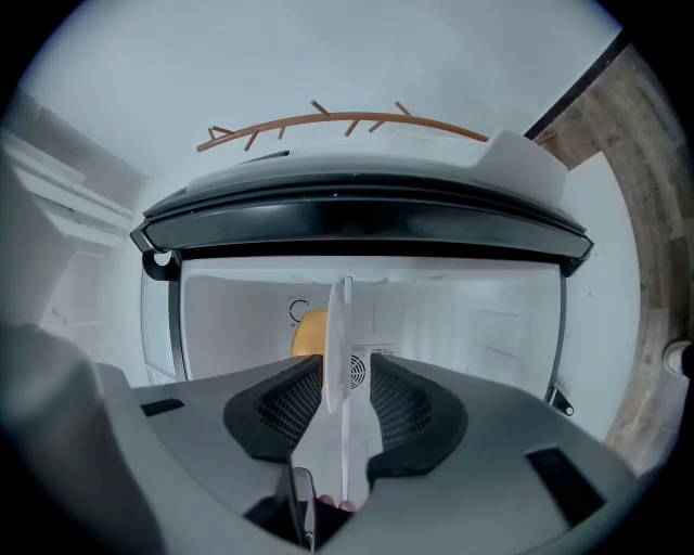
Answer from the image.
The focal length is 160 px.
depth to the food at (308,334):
0.17 m
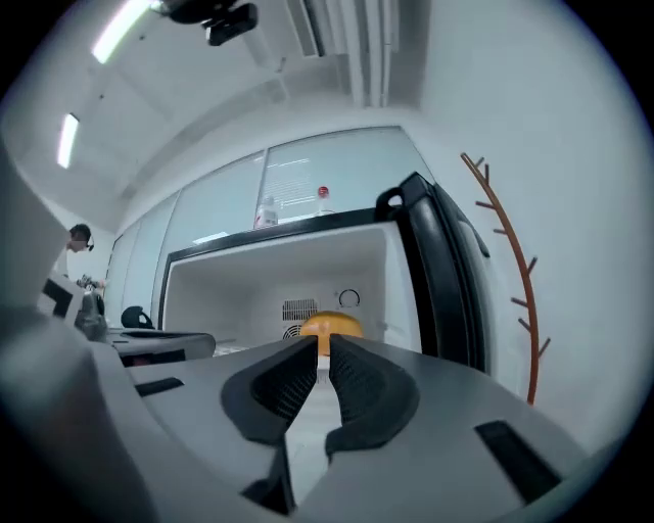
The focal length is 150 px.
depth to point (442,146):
0.77 m
